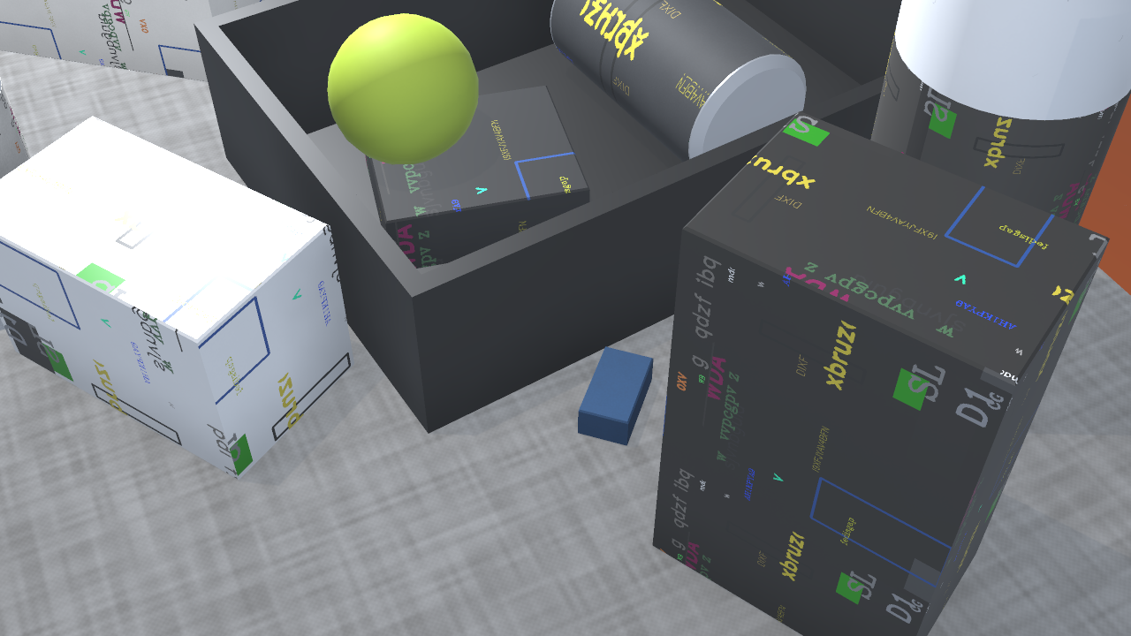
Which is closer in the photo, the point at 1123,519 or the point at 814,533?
the point at 814,533

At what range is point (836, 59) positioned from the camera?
2.135ft

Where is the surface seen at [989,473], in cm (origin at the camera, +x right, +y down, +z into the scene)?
(11.7, 4.3, 35.0)

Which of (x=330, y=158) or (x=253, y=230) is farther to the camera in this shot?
(x=330, y=158)

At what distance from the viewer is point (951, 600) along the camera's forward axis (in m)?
0.439

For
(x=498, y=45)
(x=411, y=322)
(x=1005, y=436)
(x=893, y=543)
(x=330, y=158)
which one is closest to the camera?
(x=1005, y=436)

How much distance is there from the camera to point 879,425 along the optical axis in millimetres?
342

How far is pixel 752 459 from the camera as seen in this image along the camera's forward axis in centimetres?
38.7

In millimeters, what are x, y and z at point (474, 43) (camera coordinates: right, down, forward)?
(-46, -138, 636)

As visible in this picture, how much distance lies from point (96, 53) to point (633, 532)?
1.283 feet

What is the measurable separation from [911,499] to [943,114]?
0.406ft

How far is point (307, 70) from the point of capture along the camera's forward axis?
59.0 centimetres

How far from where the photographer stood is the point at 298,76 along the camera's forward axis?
58.9cm

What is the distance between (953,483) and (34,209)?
334mm

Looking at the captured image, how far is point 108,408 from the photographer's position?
1.633ft

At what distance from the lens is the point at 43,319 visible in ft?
1.572

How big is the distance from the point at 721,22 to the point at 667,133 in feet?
0.179

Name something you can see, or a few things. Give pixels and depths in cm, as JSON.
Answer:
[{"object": "box", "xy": [170, 292], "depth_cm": 43.4}]
